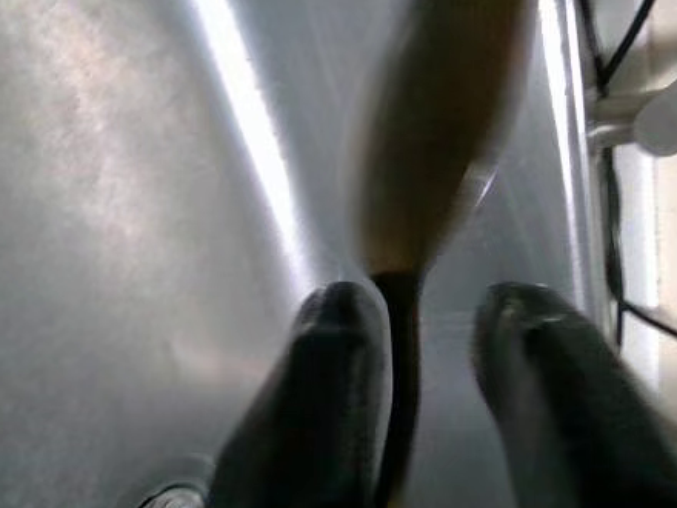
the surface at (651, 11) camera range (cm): 34
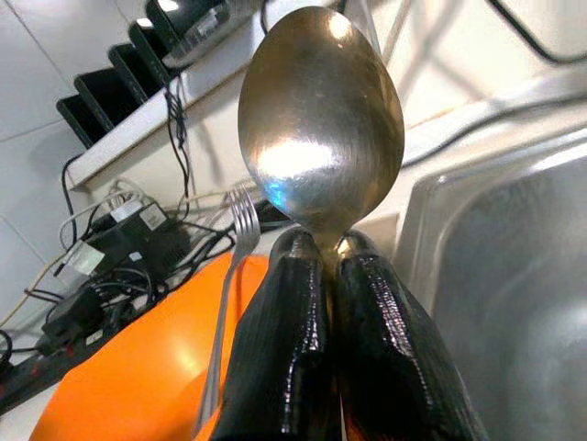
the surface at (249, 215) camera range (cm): 30
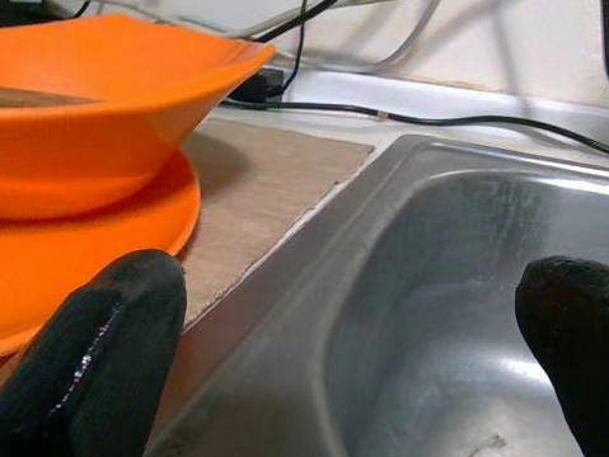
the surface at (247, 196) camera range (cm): 27
